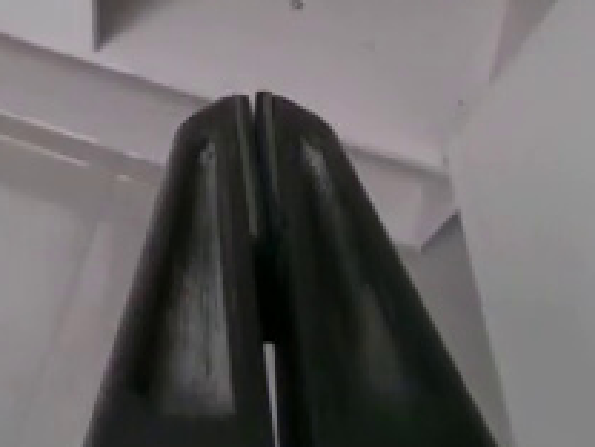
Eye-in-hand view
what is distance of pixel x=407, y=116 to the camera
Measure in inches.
28.8 inches
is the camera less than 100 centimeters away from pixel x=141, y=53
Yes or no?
Yes
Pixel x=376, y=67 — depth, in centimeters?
73.5 centimeters
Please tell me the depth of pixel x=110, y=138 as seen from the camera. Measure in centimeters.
84.7 centimeters
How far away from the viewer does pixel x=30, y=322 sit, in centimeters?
80.1 centimeters
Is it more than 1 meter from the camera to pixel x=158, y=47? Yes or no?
No
